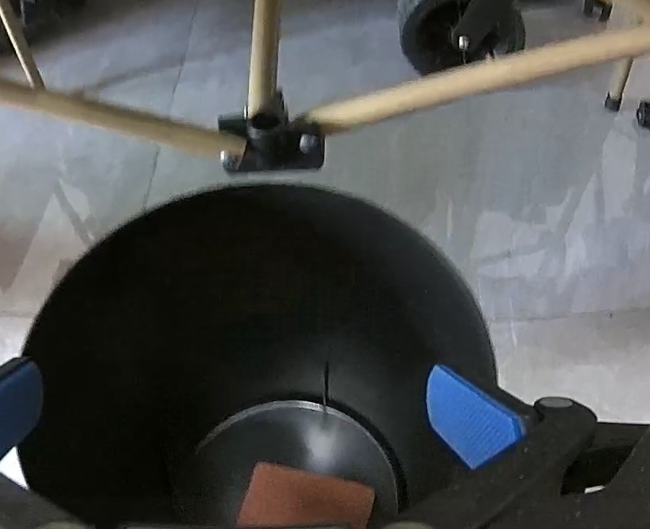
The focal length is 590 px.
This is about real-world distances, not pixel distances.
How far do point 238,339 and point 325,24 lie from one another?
63.4 centimetres

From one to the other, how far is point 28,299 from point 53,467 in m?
0.406

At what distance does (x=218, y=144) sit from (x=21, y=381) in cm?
18.2

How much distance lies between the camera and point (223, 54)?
0.842 m

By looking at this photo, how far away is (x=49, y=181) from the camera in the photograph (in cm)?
70.5

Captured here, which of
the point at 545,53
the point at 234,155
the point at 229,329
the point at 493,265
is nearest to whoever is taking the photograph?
the point at 545,53

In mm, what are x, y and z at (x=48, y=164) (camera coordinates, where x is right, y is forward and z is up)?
(-368, 724, 131)

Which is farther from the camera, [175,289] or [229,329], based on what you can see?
[229,329]

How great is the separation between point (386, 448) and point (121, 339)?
0.857 ft

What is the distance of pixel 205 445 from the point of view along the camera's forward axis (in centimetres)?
50.3

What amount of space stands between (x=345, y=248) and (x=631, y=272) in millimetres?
429

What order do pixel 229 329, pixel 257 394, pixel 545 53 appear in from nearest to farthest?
pixel 545 53
pixel 229 329
pixel 257 394

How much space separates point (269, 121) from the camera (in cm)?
27.7

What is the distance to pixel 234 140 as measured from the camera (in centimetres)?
27.5

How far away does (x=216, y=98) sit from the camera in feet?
2.573

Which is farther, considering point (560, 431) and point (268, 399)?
point (268, 399)

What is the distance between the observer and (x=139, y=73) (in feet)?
2.718

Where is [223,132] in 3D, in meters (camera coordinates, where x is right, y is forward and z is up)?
(-0.048, 0.277, 0.063)

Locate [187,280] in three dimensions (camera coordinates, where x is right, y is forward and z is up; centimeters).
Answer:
(-8.1, 34.7, -1.0)

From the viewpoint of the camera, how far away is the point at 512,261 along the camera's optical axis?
617 millimetres

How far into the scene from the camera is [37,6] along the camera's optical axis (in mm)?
683

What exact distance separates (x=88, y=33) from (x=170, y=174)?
1.343 feet

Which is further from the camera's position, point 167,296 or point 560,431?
point 167,296
